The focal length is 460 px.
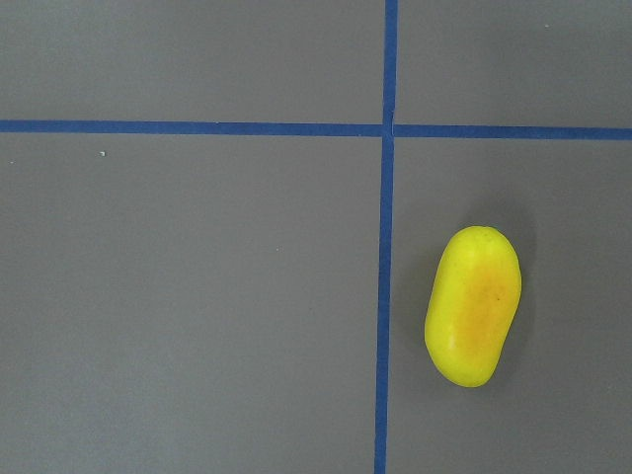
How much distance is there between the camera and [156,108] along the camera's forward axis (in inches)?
14.27

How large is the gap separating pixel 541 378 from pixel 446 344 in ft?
0.370

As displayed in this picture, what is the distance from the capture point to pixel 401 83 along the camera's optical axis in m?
0.359

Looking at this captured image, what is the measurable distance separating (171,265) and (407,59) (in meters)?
0.248

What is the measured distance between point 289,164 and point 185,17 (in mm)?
140

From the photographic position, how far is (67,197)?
36.8 centimetres

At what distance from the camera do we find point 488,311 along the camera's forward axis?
0.316 meters

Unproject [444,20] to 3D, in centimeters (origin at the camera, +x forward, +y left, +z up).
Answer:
(35.6, -9.9, 17.0)

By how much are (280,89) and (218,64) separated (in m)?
0.052

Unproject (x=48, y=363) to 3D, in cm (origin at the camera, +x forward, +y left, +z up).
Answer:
(37.9, 22.1, -10.3)

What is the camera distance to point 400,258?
37.0cm

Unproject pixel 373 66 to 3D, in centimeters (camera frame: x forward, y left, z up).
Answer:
(35.8, -4.5, 13.5)

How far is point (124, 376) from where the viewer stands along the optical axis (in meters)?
0.379

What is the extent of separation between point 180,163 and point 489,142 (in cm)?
24.5

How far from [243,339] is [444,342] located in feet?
0.522

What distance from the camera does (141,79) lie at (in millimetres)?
361

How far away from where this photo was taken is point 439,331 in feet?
1.075

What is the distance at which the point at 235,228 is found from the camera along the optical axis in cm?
36.9
